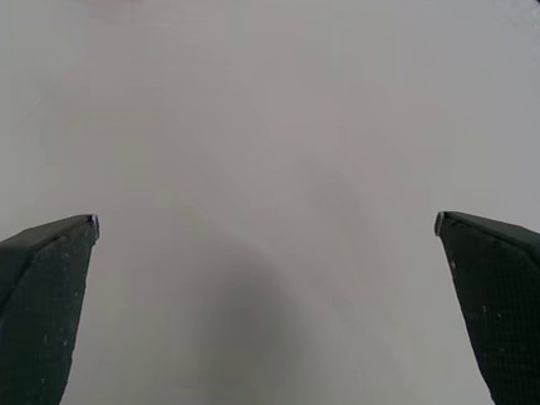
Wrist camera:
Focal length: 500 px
I want to know how far the point at 240,337 is from the camera. [inches] Use a full sentence.
The distance between the lens and the point at 240,337 is 5.2 in.

How far away from the viewer does the point at 52,305 sit in inches? Use a full sentence.
Seen from the camera, the point at 52,305 lies at a depth of 3.0 in.

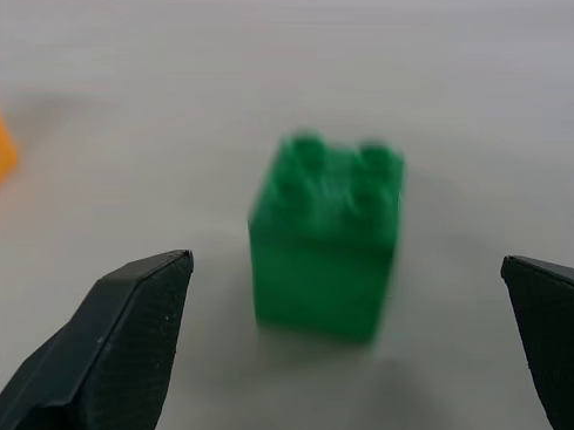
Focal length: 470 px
I want to know how far the point at 366,246 is from the camera. [inches] Use a full sentence.
The distance between the lens and the point at 366,246 is 3.9 in.

How far away from the viewer does the point at 573,421 sit in inches? Use a full sentence.
Seen from the camera, the point at 573,421 lies at a depth of 2.7 in.

